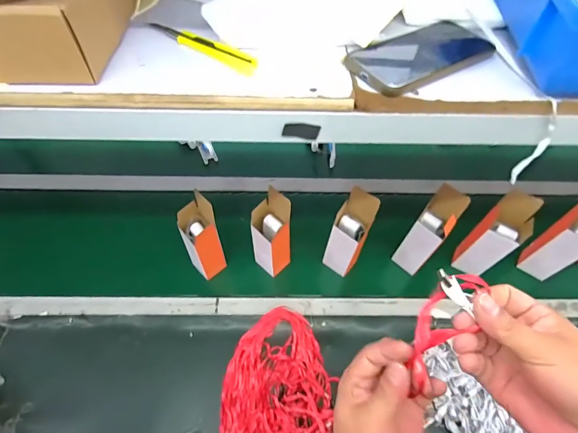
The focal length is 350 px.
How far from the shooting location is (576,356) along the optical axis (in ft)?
0.82

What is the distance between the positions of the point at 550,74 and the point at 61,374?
90.6cm

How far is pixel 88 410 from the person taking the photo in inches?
26.30

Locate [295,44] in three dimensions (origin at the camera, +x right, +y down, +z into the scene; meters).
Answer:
(0.008, -0.190, 0.383)

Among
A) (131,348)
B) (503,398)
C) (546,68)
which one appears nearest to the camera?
(503,398)

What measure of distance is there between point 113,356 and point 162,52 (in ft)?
2.03

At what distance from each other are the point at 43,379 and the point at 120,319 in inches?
6.73

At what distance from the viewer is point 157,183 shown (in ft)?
3.29

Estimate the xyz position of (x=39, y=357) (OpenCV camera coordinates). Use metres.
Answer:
(-0.504, 0.286, 0.700)

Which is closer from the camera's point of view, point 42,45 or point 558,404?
point 558,404

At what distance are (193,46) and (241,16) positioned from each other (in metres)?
0.06

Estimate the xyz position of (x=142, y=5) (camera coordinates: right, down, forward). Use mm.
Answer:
(-173, -250, 410)

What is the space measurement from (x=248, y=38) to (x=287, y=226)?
1.266 feet

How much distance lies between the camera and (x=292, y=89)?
1.113 ft

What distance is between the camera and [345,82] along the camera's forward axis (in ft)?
1.14

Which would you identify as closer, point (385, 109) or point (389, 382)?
point (389, 382)

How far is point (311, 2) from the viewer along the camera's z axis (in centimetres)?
38.0

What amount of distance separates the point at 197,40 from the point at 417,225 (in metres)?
0.54

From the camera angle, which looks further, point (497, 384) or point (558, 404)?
point (497, 384)

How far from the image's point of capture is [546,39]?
31.3 centimetres

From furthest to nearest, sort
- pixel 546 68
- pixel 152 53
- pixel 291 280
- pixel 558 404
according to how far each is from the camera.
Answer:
1. pixel 291 280
2. pixel 152 53
3. pixel 546 68
4. pixel 558 404

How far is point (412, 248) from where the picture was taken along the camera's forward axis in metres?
0.75

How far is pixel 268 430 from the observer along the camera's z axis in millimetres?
622
